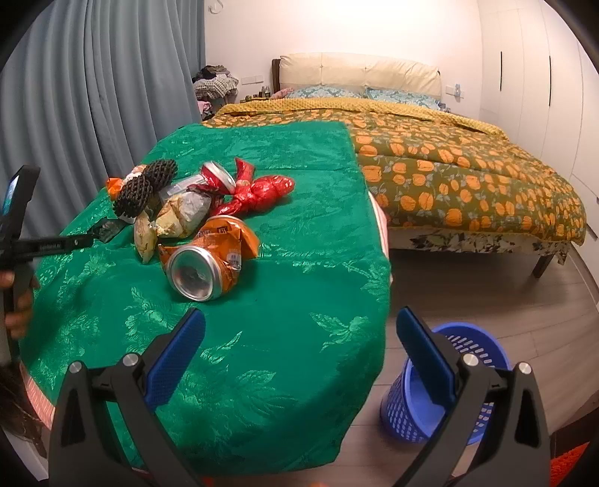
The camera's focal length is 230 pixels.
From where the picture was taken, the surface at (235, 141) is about 59.8 cm away.
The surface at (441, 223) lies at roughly 48.9 cm from the camera.
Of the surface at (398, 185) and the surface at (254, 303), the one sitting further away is the surface at (398, 185).
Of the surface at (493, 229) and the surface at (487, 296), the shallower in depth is the surface at (493, 229).
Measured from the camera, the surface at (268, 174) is 40.3 cm away.
